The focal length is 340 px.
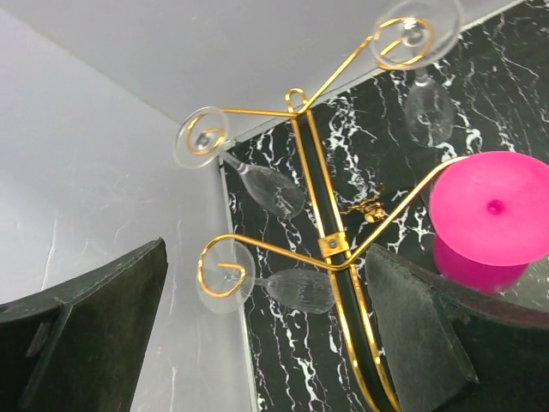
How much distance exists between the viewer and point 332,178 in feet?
1.912

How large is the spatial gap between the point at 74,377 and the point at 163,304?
0.442m

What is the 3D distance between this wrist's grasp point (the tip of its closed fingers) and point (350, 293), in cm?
11.7

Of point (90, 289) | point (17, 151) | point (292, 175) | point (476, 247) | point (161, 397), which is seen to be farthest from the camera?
point (292, 175)

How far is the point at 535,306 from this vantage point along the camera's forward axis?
15.77 inches

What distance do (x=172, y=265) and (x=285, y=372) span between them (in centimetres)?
24.7

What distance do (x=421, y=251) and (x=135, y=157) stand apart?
45.7 centimetres

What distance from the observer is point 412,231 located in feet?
1.561

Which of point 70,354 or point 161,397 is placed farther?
point 161,397

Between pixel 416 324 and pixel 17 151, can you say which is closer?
pixel 416 324

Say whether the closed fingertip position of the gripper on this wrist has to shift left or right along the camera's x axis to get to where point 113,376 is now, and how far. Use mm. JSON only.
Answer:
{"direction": "left", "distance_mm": 45}

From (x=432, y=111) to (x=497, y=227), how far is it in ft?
0.701

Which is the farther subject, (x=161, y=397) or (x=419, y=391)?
(x=161, y=397)

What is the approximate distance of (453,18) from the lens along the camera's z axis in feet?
0.855

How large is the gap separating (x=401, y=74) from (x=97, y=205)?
52.4 cm

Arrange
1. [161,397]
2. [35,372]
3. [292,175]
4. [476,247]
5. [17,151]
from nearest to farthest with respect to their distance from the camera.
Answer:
[35,372] → [476,247] → [17,151] → [161,397] → [292,175]

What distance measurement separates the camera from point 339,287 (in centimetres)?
24.5

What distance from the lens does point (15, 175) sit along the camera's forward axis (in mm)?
370

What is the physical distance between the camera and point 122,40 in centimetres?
49.7

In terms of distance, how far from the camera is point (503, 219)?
0.673ft

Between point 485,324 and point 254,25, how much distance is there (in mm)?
545

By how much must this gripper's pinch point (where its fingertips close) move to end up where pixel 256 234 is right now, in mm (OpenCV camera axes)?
(-21, 31, 481)

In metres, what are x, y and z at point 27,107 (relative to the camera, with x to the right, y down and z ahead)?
(-0.296, -0.124, 0.409)

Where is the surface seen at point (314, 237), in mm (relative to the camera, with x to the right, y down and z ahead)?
(78, 49, 570)

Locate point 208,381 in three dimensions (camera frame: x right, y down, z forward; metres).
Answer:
(-0.093, 0.272, 0.525)

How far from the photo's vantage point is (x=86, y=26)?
0.466m

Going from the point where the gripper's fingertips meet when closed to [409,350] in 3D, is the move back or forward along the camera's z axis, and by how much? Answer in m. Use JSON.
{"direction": "back", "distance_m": 0.048}
